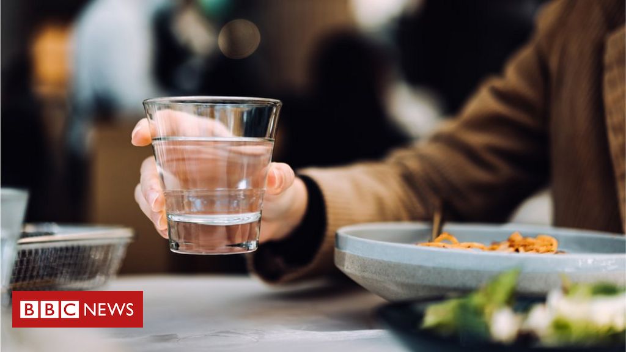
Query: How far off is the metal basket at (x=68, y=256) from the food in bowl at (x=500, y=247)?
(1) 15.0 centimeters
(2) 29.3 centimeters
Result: (2) 29.3 centimeters
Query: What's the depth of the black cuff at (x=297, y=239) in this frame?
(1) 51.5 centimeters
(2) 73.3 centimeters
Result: (2) 73.3 centimeters
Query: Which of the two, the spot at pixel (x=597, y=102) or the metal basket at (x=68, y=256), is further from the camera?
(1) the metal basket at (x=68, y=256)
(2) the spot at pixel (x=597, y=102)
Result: (2) the spot at pixel (x=597, y=102)
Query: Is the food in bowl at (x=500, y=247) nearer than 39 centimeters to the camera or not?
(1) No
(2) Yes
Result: (1) No
